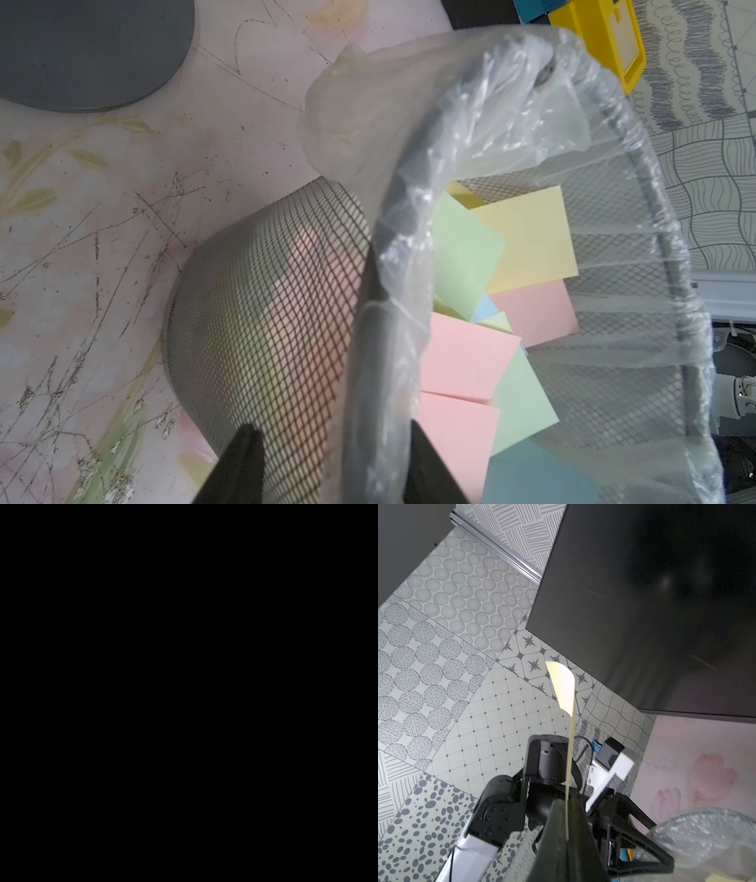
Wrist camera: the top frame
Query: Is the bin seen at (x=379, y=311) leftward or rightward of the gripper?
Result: right
